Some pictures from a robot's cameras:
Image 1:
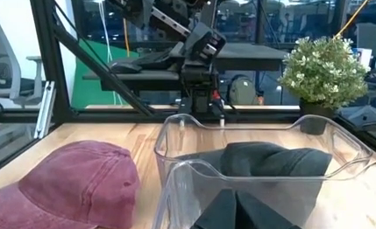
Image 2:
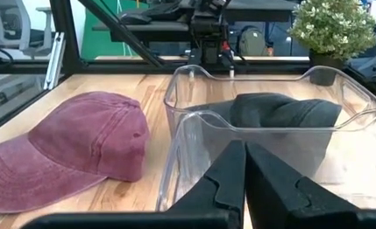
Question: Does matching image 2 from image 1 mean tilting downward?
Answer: yes

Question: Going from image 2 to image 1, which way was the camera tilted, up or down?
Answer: up

